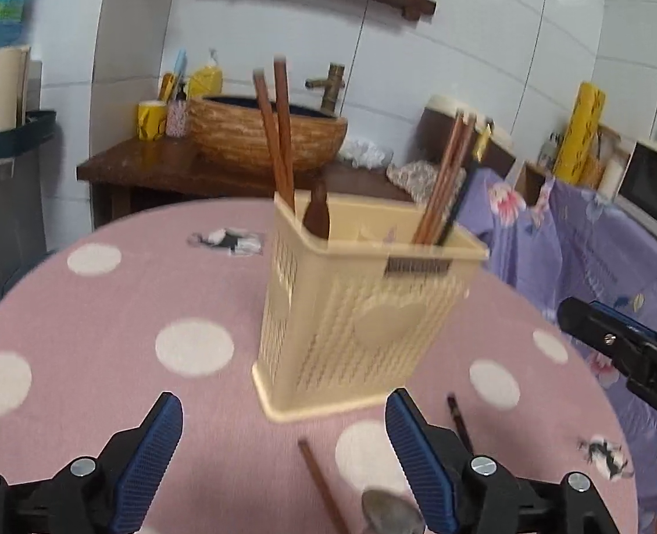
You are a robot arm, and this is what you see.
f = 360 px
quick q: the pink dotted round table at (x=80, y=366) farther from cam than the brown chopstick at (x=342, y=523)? Yes.
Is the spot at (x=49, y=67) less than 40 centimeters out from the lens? No.
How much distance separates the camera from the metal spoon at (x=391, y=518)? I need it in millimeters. 194 millimeters.
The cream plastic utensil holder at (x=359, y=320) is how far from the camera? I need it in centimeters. 21.5 centimeters.
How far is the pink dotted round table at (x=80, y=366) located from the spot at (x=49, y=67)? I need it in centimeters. 76.8 centimeters.
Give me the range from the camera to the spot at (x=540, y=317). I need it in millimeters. 525 millimeters.
